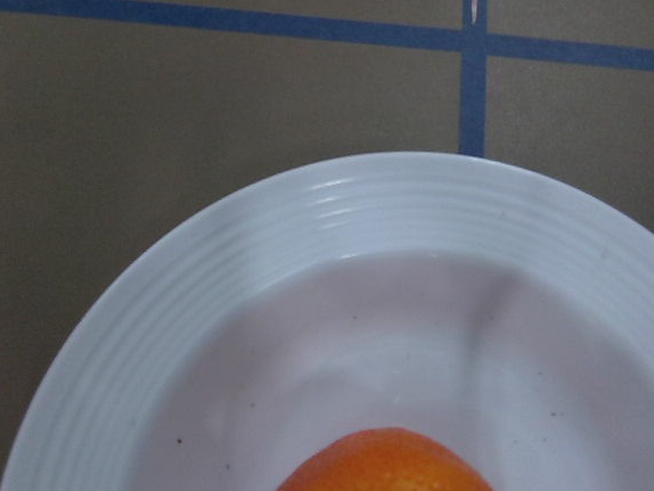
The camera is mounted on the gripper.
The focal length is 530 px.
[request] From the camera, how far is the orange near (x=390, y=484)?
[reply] 132mm.
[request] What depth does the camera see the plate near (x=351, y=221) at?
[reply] 158mm.
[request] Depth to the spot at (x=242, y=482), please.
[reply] 158mm.
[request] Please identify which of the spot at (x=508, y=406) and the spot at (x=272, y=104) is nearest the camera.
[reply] The spot at (x=508, y=406).
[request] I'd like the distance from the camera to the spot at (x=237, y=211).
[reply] 154mm.
